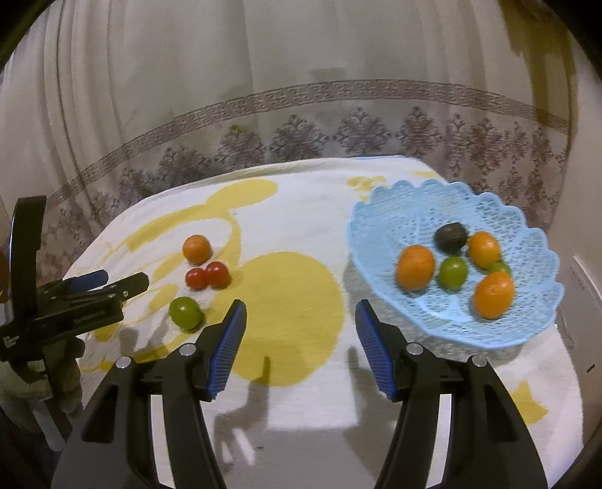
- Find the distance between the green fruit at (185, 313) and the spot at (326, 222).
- approximately 206 millimetres
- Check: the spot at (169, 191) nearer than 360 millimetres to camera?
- no
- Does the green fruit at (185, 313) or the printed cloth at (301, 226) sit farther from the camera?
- the printed cloth
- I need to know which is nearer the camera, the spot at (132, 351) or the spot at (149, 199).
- the spot at (132, 351)
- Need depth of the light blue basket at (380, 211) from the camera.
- approximately 234 millimetres
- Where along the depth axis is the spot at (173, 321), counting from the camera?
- approximately 200 millimetres
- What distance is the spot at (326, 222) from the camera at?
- approximately 306 millimetres
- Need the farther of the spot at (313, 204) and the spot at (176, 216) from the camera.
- the spot at (176, 216)
